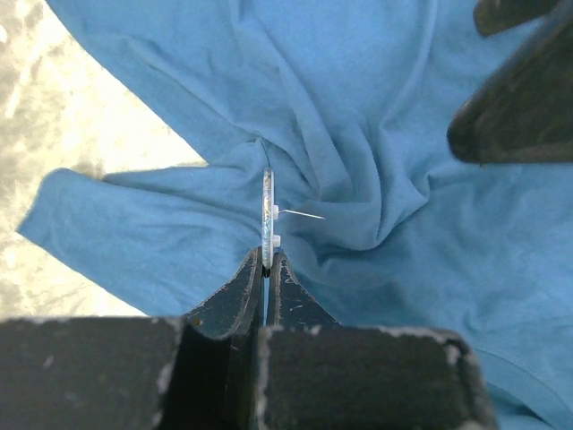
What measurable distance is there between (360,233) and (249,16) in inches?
7.33

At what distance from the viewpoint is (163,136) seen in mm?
263

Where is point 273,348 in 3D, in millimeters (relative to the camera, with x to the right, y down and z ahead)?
(-1, 12, 32)

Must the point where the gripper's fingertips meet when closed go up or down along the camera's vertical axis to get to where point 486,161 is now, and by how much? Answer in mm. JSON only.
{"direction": "up", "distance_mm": 32}

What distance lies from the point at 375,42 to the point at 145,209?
0.674 ft

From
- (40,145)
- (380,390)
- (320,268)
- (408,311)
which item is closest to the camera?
(380,390)

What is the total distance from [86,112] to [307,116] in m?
0.175

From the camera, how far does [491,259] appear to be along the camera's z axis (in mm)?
244

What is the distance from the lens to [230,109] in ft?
0.788

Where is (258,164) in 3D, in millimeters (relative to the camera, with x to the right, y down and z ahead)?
(-18, -35, 231)

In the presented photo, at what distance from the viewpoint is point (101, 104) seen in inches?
10.52

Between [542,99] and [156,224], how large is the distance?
0.215 meters

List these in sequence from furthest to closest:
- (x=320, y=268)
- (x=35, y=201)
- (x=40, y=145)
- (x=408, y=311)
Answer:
(x=40, y=145) → (x=35, y=201) → (x=408, y=311) → (x=320, y=268)

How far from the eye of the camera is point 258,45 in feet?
0.771

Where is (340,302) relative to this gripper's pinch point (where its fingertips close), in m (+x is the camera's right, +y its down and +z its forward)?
(0.041, 0.037, 0.076)

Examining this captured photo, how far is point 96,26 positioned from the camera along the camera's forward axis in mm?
270

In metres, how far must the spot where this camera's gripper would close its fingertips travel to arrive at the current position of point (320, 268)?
0.055

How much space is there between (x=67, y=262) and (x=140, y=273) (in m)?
0.054

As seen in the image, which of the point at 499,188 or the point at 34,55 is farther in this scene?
the point at 34,55

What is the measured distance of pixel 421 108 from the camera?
0.256 m

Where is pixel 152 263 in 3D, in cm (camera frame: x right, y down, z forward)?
(-9.5, 3.3, 25.1)

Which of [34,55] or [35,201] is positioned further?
[34,55]

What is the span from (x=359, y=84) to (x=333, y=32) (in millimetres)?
45

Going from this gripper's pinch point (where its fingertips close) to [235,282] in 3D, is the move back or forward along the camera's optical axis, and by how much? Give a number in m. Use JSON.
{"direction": "back", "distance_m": 0.043}

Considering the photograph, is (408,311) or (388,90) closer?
(408,311)

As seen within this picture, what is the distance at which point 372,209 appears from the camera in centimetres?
19.0

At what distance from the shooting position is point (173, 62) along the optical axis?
25.8 centimetres
